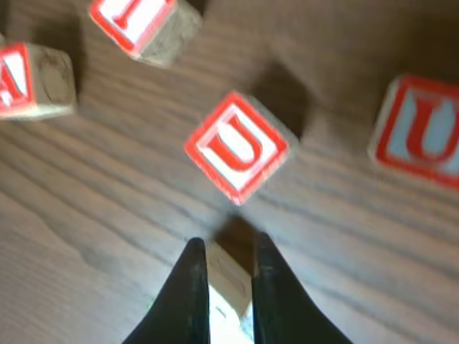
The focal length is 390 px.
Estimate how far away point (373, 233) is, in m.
0.15
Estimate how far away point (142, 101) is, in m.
0.19
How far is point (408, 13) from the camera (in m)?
0.15
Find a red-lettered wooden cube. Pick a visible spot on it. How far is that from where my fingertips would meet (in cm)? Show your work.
Where the fingertips would meet: pixel (217, 269), depth ≈ 9.5 cm
Red-lettered wooden cube: pixel (438, 118), depth ≈ 12.1 cm
Forward = object depth − fingertip depth = 12.1 − 9.5 = 2.6 cm
Right of the fingertips ≈ 7.0 cm
Down from the fingertips ≈ -3.8 cm
Distance = √(forward² + right² + down²) = √(2.6² + 7.0² + (-3.8)²) = 8.4 cm
